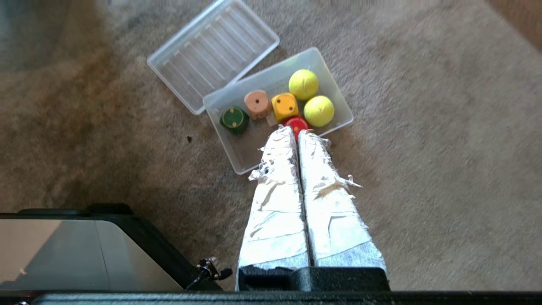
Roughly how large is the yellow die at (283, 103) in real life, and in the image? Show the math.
Physical size ≈ 5.6 cm
Edges: (280, 93), (288, 118)
Apparent size = √((288 - 280)² + (118 - 93)²) = 26 px
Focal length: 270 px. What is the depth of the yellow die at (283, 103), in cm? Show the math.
Depth = focal length × physical size / apparent size = 270 × 5.6 / 26 = 58.2 cm
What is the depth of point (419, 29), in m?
0.666
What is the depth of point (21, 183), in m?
0.624
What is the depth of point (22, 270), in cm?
35.9
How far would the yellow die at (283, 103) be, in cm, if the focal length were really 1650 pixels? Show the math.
Depth = focal length × physical size / apparent size = 1650 × 5.6 / 26 = 355.4 cm
